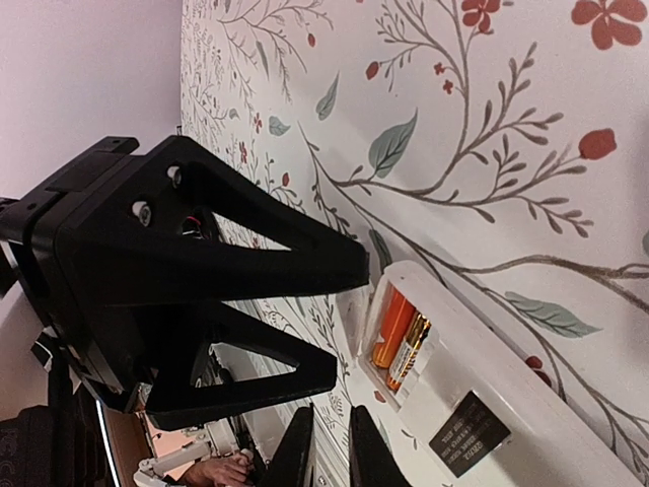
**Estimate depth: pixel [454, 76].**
8.7 centimeters

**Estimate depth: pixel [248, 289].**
8.6 centimeters

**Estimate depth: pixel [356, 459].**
6.8 centimeters

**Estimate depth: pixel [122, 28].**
42.2 centimeters

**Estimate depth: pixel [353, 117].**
13.3 centimeters

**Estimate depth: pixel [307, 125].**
16.7 centimeters

